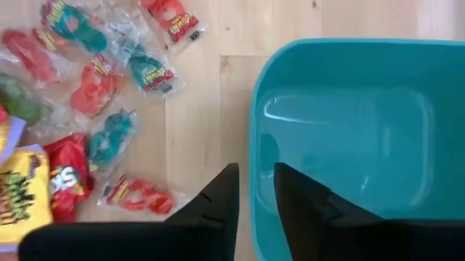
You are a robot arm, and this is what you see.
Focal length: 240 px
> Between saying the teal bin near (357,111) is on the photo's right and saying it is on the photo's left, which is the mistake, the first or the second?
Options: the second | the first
the second
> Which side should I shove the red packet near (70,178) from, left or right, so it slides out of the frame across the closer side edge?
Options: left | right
right
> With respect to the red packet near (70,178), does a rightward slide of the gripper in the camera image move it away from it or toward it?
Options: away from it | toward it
away from it
